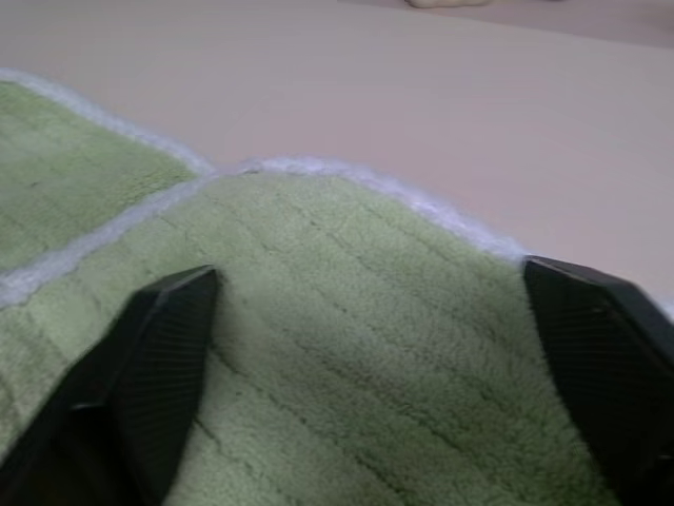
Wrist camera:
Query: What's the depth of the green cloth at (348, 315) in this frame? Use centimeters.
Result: 9.5 centimeters.
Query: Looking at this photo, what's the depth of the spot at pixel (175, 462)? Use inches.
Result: 2.8 inches.
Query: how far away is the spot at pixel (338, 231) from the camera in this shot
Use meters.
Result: 0.111 meters.
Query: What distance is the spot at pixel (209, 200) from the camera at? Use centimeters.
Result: 12.1 centimeters.
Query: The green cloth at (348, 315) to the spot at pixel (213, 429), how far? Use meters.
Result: 0.036 meters.
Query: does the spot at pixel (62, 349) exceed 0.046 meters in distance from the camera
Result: Yes.
